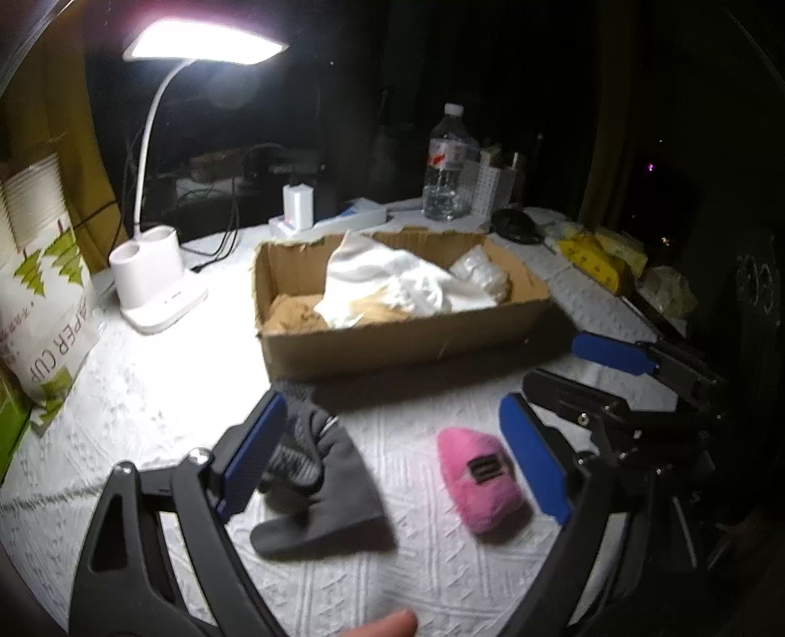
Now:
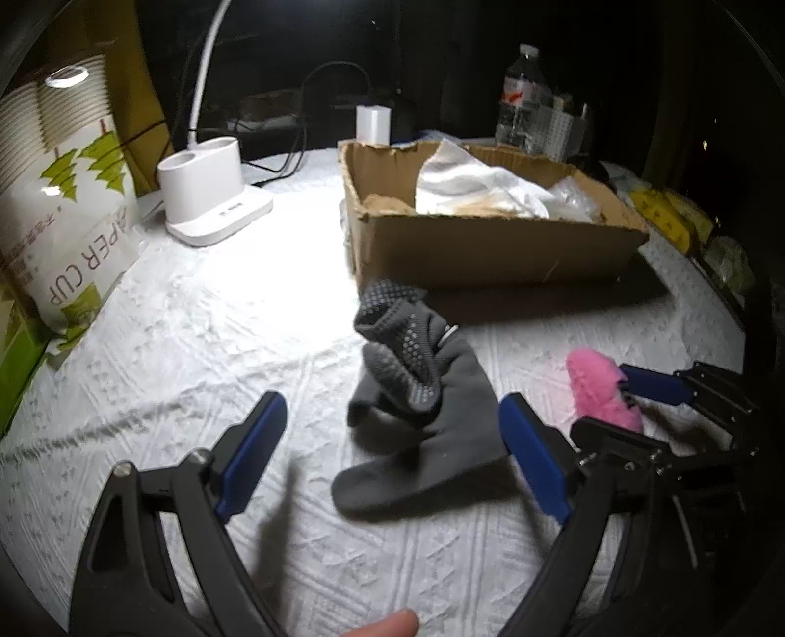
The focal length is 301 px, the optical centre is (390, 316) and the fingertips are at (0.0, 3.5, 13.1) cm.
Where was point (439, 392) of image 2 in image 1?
[321, 470]
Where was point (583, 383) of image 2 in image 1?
[442, 461]
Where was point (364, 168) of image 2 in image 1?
[278, 264]
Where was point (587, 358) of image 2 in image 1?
[450, 439]
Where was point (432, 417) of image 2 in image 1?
[316, 489]
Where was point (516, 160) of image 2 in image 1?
[421, 239]
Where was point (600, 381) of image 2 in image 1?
[454, 461]
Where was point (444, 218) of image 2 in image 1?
[325, 333]
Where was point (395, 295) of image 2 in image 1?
[290, 393]
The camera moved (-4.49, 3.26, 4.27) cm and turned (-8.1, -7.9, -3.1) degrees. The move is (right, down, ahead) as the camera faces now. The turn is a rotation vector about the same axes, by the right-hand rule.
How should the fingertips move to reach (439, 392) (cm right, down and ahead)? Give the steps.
Same point in image 1: (321, 470)
Lens distortion: too large to triangulate
Depth ≈ 12.9 cm
Right of the camera ≈ 2.2 cm
Down from the camera ≈ 3.4 cm
From the fingertips = (right, down, depth) - fingertips = (2.2, 3.4, 12.9) - (0.0, 3.5, 13.1) = (2.2, -0.1, -0.2) cm
If I closed now, would that point be between the fingertips? maybe
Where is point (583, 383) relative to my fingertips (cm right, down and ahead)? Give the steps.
Same point in image 1: (442, 461)
Lens distortion: too large to triangulate
Depth ≈ 13.2 cm
Right of the camera ≈ 10.2 cm
Down from the camera ≈ 3.6 cm
From the fingertips = (right, down, depth) - fingertips = (10.2, 3.6, 13.2) - (0.0, 3.5, 13.1) = (10.2, 0.1, 0.1) cm
If I closed now, would that point be between the fingertips? no
